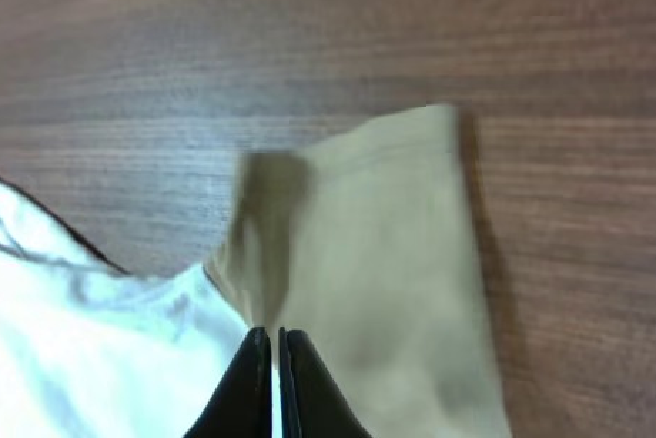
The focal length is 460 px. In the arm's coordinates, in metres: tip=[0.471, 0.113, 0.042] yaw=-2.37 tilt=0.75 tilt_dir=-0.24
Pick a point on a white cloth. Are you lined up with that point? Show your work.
White cloth: at (6, 340)
Where the gripper would land if it went straight down: (358, 324)
Offset right in the image: about -0.167 m
Offset up in the image: about -0.018 m
Image right, in the arm's axes = (cos(yaw), sin(yaw)) = (cos(-2.37), sin(-2.37)) = (-0.717, -0.697)
Image up, in the arm's axes = (-sin(yaw), cos(yaw)) = (0.697, -0.717)
Move = offset right * image right + offset up * image up = -0.167 * (-0.717, -0.697) + (-0.018) * (0.697, -0.717) = (0.107, 0.129) m
New position = tip + move = (0.471, 0.113) + (0.107, 0.129) = (0.578, 0.242) m
Length of the move = sqrt(0.107^2 + 0.129^2) = 0.168 m
Lined up (within 0.02 m)? 0.168 >= 0.02, so no
